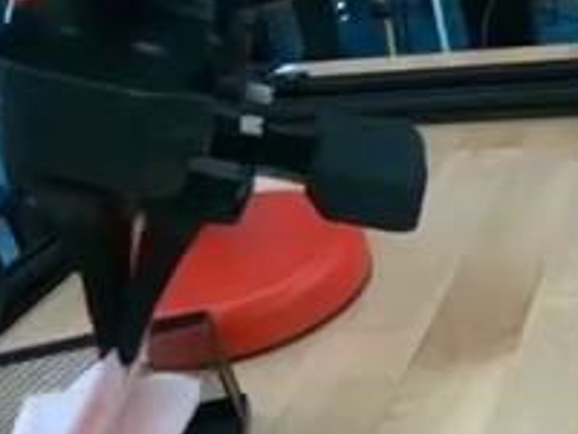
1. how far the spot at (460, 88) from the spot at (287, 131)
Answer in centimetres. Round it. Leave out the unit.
43
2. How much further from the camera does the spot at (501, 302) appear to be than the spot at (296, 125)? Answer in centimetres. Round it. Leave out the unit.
13
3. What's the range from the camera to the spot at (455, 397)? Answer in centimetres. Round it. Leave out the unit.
39
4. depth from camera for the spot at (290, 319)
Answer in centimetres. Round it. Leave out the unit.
47
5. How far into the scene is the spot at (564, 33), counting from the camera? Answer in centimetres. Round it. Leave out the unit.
97
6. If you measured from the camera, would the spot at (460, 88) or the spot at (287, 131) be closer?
spot at (287, 131)
